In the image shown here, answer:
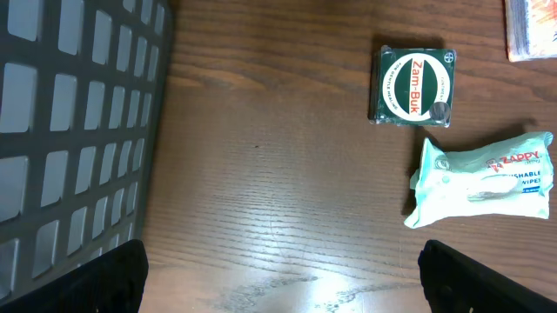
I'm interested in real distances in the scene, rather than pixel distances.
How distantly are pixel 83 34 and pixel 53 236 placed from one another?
0.11m

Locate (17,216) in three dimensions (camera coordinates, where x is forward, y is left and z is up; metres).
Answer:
(0.125, 0.118, -0.026)

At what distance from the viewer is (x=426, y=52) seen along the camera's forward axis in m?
0.23

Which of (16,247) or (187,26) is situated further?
(187,26)

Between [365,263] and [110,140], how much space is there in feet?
0.80

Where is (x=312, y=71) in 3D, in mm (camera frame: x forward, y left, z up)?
(260, -29, 79)

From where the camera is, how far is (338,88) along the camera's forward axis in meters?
0.26

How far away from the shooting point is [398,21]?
0.25 meters

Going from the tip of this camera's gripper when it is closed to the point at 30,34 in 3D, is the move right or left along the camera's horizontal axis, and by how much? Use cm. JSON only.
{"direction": "left", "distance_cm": 10.2}

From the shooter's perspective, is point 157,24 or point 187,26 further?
point 187,26

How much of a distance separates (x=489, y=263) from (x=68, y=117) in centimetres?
35.5

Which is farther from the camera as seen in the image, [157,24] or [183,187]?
[183,187]

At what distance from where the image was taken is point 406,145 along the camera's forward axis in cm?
26.2

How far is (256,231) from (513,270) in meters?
0.25

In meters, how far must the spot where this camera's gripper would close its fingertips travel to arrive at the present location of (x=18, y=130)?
0.12

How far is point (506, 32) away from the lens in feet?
0.81

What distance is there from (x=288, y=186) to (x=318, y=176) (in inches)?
1.21

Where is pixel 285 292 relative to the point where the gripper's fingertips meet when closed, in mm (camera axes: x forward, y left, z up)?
(188, -5, -103)

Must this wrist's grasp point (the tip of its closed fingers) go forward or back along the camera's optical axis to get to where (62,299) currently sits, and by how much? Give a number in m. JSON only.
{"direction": "back", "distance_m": 0.031}

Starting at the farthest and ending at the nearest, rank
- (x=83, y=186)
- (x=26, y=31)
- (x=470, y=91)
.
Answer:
(x=470, y=91), (x=83, y=186), (x=26, y=31)

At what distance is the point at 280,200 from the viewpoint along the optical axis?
274mm

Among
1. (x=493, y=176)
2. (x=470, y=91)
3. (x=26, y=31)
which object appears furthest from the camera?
(x=470, y=91)

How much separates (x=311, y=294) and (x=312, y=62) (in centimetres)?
22.6

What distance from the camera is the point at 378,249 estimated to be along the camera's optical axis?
0.27 meters

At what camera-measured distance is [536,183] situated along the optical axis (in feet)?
0.73

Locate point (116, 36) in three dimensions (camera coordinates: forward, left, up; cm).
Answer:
(17.4, 10.3, 7.5)

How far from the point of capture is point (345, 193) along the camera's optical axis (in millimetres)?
270
